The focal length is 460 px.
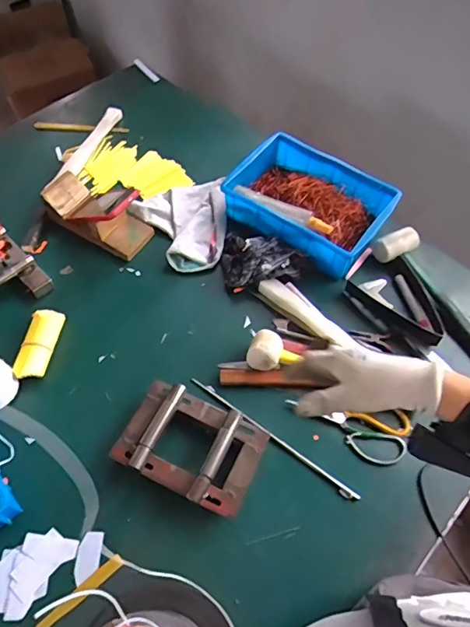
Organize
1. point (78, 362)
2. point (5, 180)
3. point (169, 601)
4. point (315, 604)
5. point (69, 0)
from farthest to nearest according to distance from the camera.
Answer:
point (69, 0), point (5, 180), point (78, 362), point (315, 604), point (169, 601)

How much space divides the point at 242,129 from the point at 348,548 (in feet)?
3.133

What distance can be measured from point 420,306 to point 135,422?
54.0 cm

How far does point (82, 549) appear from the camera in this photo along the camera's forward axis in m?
0.624

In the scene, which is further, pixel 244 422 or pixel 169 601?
pixel 244 422

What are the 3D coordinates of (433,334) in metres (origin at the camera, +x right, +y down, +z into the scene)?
(0.336, 0.035, 0.780)

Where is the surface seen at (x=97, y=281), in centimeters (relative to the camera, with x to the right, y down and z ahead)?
(-25.7, -5.9, 86.2)

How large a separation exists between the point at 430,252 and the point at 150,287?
538 millimetres

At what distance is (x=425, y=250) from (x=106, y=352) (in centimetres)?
62.0

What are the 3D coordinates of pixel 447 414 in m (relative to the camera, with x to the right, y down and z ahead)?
(0.197, 0.094, 0.430)

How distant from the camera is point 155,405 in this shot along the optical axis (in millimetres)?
700

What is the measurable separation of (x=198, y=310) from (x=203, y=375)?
0.127 meters

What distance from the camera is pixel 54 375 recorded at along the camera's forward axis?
2.464ft

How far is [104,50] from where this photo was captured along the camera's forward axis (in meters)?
2.394

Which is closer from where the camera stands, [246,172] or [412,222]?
[246,172]

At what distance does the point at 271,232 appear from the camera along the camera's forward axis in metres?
0.895

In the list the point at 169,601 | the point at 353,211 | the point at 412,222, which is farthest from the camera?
the point at 412,222

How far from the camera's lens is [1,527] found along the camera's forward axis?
24.71 inches

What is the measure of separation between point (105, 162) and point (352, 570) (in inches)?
36.18

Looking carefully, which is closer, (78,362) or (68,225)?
(78,362)

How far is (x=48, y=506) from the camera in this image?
0.647m

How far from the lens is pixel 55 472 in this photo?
2.231ft

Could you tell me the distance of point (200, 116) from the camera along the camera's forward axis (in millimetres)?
1195
